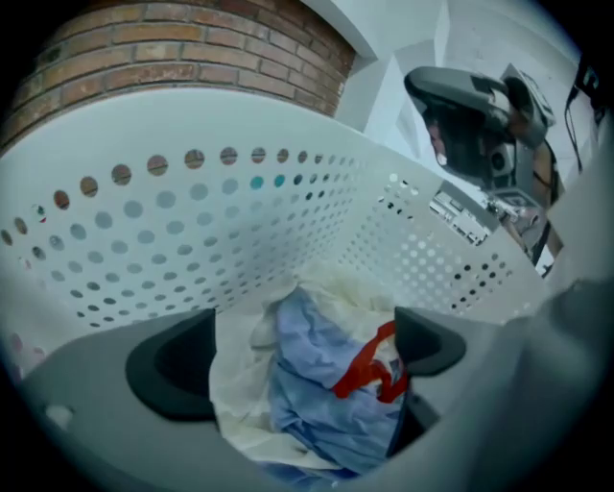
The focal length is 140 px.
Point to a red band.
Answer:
(361,371)

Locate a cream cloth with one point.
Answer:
(238, 385)

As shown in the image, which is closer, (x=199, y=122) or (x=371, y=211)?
(x=199, y=122)

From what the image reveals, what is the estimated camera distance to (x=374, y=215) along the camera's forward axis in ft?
0.601

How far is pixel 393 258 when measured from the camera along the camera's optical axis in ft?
0.588

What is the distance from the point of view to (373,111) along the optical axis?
526mm

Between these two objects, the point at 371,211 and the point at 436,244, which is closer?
the point at 436,244

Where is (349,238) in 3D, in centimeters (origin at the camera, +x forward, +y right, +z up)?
(22.1, 6.5, 0.2)

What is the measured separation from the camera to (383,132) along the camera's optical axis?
0.699 m

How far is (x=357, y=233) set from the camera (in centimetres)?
20.9

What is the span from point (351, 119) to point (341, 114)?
0.069 metres

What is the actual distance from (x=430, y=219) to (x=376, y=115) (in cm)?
76.9

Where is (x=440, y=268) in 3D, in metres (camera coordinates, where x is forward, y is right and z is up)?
(0.137, 0.160, -0.034)

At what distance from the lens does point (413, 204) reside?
146 millimetres

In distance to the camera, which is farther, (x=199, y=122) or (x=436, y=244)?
(x=436, y=244)

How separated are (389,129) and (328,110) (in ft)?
1.498

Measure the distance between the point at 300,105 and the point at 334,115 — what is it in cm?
25.1

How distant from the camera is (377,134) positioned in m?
0.674

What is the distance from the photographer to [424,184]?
13.1 cm

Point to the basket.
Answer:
[193, 222]
